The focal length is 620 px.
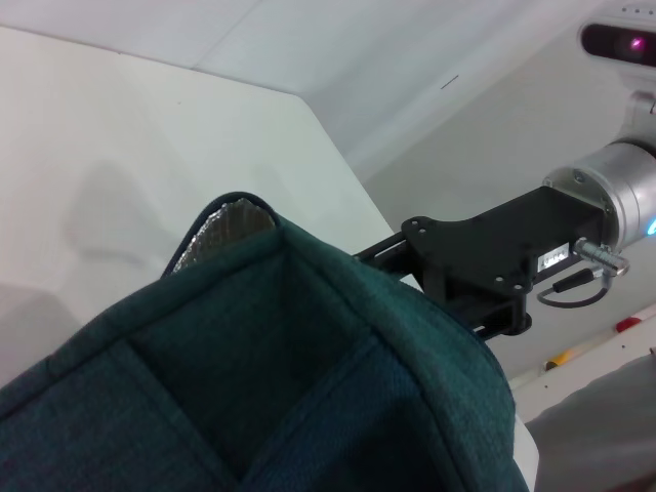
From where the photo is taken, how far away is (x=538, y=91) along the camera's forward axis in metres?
1.480

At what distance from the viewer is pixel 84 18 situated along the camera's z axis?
47.5 centimetres

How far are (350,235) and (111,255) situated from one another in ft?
1.330

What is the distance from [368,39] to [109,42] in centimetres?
38.9

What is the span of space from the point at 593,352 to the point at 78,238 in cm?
165.3

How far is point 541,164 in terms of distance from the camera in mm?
1518

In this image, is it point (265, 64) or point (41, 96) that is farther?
point (265, 64)

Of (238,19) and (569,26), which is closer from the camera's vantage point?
(238,19)

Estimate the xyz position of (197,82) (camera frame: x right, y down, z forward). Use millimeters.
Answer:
(-129, -173, 653)

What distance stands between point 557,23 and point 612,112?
277 mm

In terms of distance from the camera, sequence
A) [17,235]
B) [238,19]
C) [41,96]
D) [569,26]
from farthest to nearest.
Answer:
[569,26], [238,19], [41,96], [17,235]

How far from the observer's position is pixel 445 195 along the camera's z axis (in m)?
1.590

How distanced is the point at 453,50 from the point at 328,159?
0.361 m

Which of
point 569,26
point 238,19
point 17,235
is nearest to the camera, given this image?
point 17,235

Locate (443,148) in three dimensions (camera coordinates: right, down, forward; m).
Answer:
(0.305, -0.251, 1.561)

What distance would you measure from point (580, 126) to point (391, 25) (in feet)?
2.768

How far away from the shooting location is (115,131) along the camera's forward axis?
491 mm

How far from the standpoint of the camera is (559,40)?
4.731 feet

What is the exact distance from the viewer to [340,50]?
0.793m

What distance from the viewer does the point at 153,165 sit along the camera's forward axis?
1.664 ft

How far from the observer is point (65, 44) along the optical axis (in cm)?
49.6

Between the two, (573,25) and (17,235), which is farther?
(573,25)

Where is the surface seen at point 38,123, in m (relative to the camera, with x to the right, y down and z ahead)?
(-0.190, -0.084, 0.425)
